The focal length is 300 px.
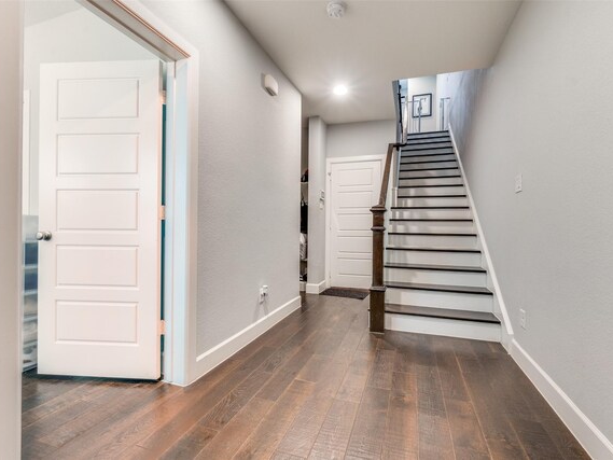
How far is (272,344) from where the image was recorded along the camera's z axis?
244 cm

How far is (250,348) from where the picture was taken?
7.73ft

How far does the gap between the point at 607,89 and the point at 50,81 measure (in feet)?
9.60

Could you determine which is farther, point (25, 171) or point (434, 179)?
point (434, 179)

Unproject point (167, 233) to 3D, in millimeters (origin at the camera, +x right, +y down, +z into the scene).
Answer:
(-830, 20, 1828)

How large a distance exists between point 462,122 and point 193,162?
426 cm

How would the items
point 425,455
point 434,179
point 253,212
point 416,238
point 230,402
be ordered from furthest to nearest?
point 434,179 > point 416,238 > point 253,212 > point 230,402 > point 425,455

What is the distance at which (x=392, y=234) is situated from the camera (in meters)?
3.52

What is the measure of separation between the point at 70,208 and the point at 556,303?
2.86 meters

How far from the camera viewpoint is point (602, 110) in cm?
121

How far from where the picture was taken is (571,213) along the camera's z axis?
1440mm

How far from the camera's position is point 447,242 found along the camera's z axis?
3.37 m

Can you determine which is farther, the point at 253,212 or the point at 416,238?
the point at 416,238

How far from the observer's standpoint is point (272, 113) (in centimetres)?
283

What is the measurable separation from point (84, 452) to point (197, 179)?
1390 mm

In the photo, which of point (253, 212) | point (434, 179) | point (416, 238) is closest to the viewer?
point (253, 212)

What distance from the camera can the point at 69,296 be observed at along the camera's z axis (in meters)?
1.89

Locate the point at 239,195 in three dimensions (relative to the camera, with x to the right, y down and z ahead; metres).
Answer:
(-0.51, -0.27, 2.34)

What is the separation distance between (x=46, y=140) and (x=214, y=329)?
158 centimetres

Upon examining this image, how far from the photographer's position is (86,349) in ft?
6.15

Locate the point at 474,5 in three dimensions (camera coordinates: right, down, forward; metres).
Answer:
(1.18, -1.57, 2.07)

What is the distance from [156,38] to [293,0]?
996mm

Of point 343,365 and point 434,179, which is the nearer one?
point 343,365
